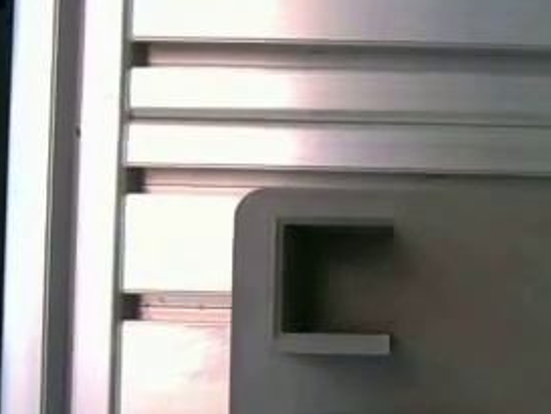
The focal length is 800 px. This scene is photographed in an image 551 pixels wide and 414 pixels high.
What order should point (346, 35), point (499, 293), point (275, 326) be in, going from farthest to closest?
1. point (346, 35)
2. point (499, 293)
3. point (275, 326)

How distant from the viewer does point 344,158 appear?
253 millimetres

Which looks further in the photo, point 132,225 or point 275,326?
point 132,225

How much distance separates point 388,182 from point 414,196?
0.037 feet

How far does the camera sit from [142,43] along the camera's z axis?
267mm

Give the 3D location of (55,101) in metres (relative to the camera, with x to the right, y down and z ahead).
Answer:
(-0.069, -0.033, 0.265)

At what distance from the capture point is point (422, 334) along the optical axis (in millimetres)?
238

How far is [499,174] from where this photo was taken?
0.246 metres

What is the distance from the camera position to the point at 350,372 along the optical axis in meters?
0.239

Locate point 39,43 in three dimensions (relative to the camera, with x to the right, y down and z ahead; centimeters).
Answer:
(-7.4, -5.1, 26.7)

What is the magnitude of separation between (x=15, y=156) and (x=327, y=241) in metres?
0.103

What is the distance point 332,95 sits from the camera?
25.6 centimetres

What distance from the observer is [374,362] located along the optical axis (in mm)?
238

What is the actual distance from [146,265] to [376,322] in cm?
7.4

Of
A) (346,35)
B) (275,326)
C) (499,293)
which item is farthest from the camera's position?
(346,35)

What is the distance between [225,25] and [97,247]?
81 millimetres

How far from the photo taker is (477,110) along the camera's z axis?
0.820 ft

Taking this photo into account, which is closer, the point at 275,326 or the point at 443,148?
the point at 275,326

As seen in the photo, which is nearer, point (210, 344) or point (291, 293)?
point (291, 293)

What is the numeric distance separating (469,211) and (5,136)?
1006mm

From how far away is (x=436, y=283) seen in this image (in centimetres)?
23.9

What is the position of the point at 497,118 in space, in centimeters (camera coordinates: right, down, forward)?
(7.0, -2.8, 24.9)

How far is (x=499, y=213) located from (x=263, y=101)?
0.268 feet
